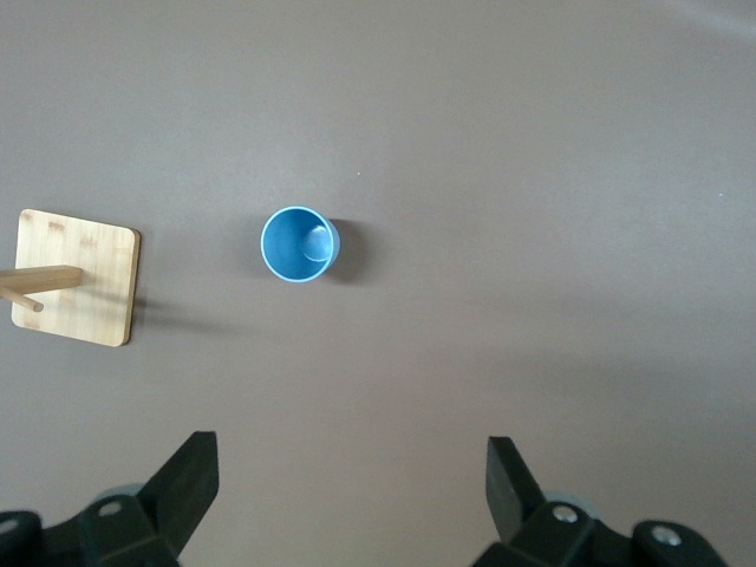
### At what distance from the camera does the light-blue cup at (300, 242) appear?
[A] 58.3 cm [B] 39.2 cm [C] 86.8 cm
[A] 58.3 cm

### Which way should I jog the tool to line it up with the light-blue cup at (300, 242), left or right?
[A] right [B] left
[B] left

### Should the arm shift up or down, in the image from its camera, to be aimed at the light-blue cup at (300, 242)?
[A] up [B] down
[A] up

